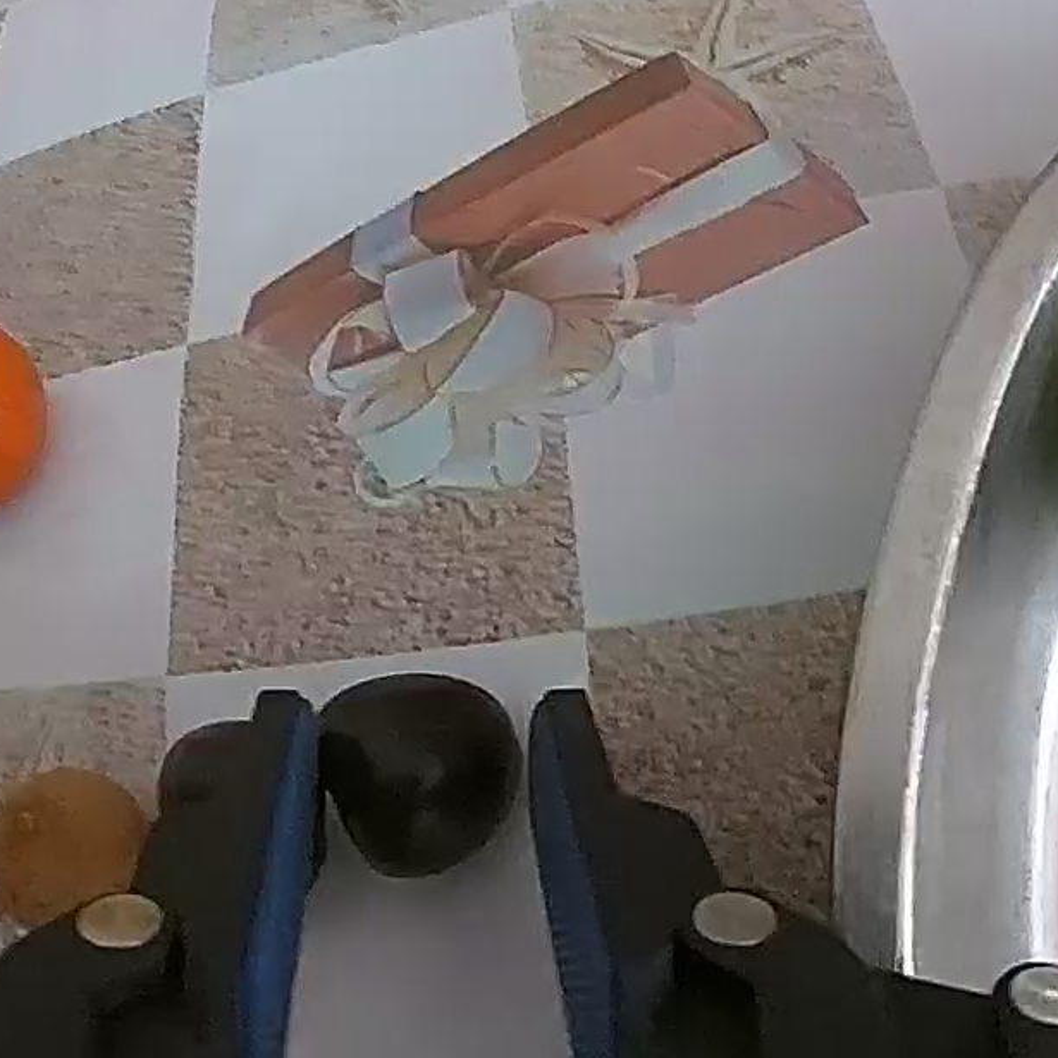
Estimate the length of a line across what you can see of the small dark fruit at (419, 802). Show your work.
Physical size ≈ 2.6 cm
Endpoints: (419, 675), (419, 878)
Apparent size = 878 - 675 = 203 px
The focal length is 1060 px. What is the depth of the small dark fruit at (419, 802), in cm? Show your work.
Depth = focal length * physical size / apparent size = 1060 * 2.6 / 203 = 13.6 cm
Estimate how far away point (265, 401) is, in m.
0.178
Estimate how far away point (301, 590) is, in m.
0.161
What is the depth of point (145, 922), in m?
0.077
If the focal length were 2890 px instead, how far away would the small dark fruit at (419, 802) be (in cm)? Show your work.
Depth = focal length * physical size / apparent size = 2890 * 2.6 / 203 = 37.0 cm
